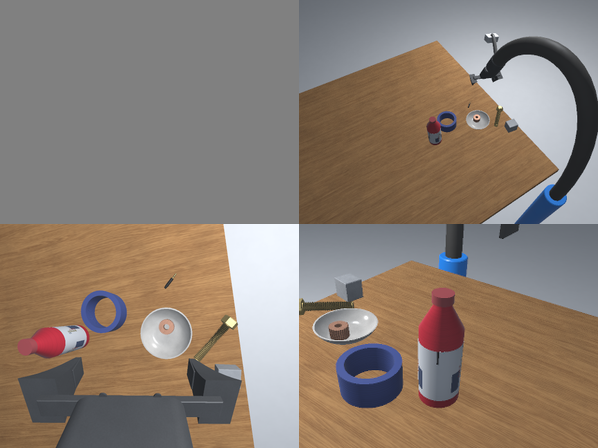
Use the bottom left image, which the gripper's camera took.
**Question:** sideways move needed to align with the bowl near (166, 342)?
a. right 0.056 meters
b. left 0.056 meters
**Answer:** a

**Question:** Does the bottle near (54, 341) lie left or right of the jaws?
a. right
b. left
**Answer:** b

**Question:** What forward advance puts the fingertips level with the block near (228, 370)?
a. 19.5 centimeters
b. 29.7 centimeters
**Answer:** a

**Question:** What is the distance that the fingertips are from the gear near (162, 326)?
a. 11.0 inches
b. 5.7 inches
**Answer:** a

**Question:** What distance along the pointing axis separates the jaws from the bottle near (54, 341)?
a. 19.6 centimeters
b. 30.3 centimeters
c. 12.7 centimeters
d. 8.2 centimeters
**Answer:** a

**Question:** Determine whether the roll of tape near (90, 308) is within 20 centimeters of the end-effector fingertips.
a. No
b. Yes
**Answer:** a

